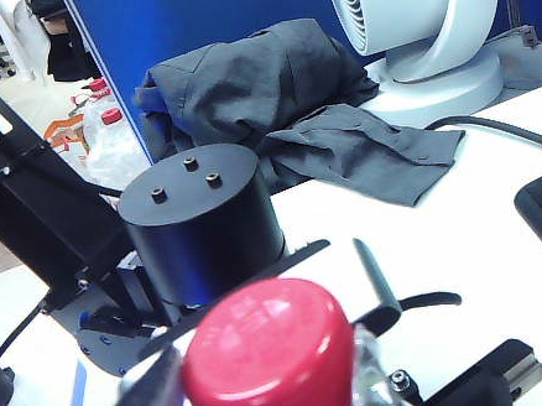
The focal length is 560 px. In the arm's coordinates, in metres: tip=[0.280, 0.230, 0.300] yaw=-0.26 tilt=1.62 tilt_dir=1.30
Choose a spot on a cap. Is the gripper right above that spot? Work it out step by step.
Cap: at (274, 347)
Spot straight below the gripper: (266, 353)
Gap right in the image ≈ 0.002 m
Gap up in the image ≈ -0.001 m
Image right, in the arm's axes = (cos(yaw), sin(yaw)) = (cos(-0.26), sin(-0.26)) = (0.966, -0.257)
Image up, in the arm's axes = (-sin(yaw), cos(yaw)) = (0.257, 0.966)
Move = gap right × image right + gap up × image up = 0.002 × (0.966, -0.257) + (-0.001) × (0.257, 0.966) = (0.002, -0.001) m
New position = tip + move = (0.280, 0.230) + (0.002, -0.001) = (0.282, 0.229) m
Distance to move = √(0.002² + (-0.001)²) = 0.002 m
Lined up (within 0.02 m)? 0.002 < 0.02, so yes
